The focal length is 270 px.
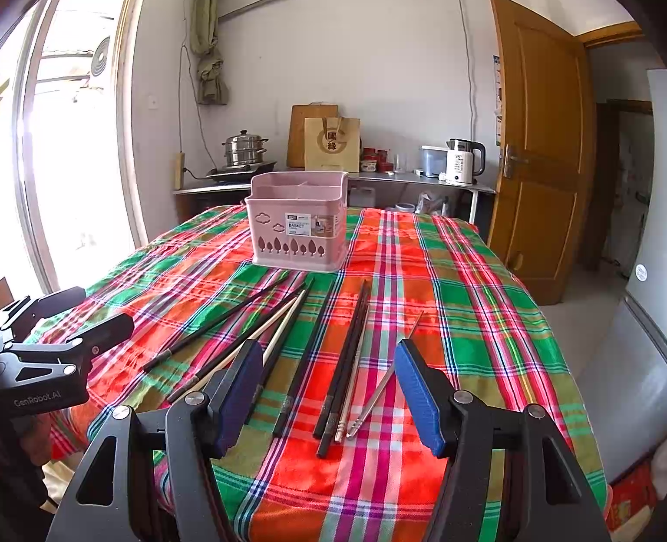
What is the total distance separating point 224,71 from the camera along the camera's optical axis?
4.699 feet

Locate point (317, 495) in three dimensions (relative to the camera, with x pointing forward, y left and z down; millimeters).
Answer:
(126, 9, 143)

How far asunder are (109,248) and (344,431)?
179.5 centimetres

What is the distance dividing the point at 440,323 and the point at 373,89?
167.3 centimetres

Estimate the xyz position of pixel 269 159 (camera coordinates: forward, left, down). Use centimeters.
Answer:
(170.5, 43.6, -77.7)

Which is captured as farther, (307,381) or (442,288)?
(442,288)

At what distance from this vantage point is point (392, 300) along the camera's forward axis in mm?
331

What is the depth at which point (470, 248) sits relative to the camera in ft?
1.598

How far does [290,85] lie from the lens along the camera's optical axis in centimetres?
147.4

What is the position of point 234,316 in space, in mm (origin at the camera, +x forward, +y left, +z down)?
(303, 119, 55)

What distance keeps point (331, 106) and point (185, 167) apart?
3.330 ft

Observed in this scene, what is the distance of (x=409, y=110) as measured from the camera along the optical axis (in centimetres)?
143.6

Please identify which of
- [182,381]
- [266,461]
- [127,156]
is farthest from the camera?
[127,156]

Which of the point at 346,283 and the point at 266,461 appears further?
the point at 346,283

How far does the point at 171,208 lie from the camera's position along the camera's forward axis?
1.415 m

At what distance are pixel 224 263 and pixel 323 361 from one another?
0.868 feet

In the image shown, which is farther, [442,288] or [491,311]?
[442,288]

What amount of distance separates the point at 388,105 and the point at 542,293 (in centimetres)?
162.1

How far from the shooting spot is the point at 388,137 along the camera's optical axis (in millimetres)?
1542

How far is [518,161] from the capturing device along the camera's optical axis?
3.500ft

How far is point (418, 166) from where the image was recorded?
5.194 feet

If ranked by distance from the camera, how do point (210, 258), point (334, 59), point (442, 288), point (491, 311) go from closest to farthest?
point (491, 311)
point (442, 288)
point (210, 258)
point (334, 59)

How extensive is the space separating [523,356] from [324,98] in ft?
5.838
